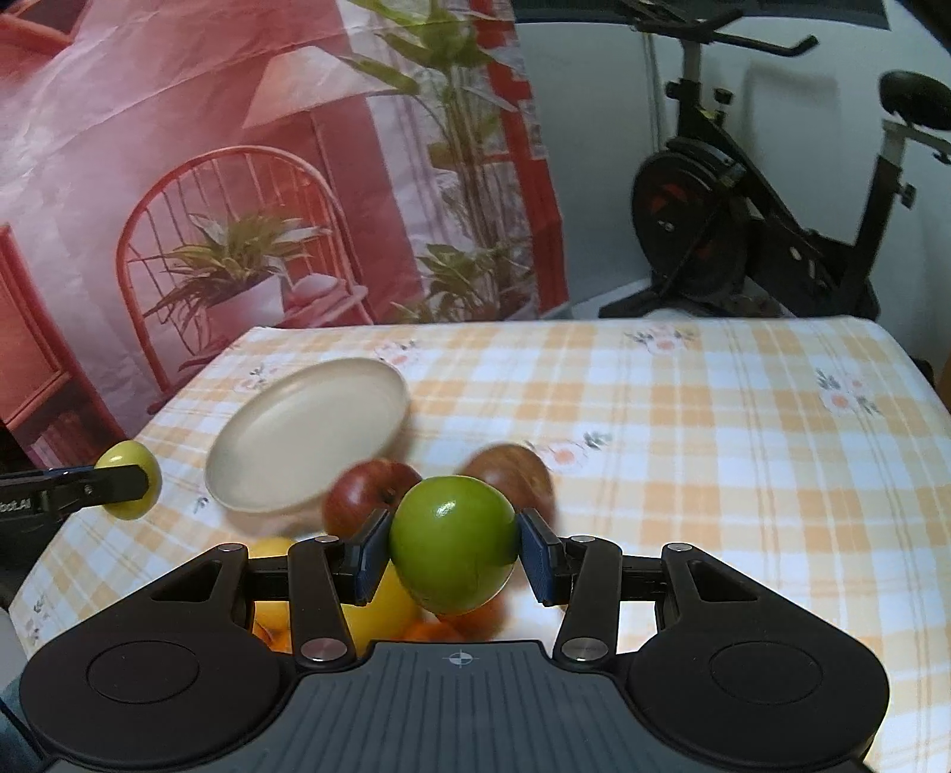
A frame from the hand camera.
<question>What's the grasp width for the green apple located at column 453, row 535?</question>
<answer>3.9 centimetres</answer>
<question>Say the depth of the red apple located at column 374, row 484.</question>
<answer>24.6 centimetres</answer>
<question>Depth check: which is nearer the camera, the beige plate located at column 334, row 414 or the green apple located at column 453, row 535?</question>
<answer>the green apple</answer>
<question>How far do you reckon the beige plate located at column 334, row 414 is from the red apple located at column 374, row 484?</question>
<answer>17.5 centimetres</answer>
